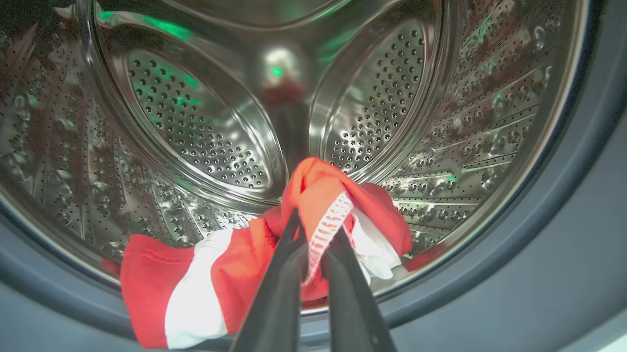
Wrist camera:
- depth to pixel (x=88, y=314): 14.3 cm
- real distance pixel (x=88, y=314) to pixel (x=84, y=293): 1.4 cm
- pixel (x=84, y=293) depth from viewpoint: 14.8 cm
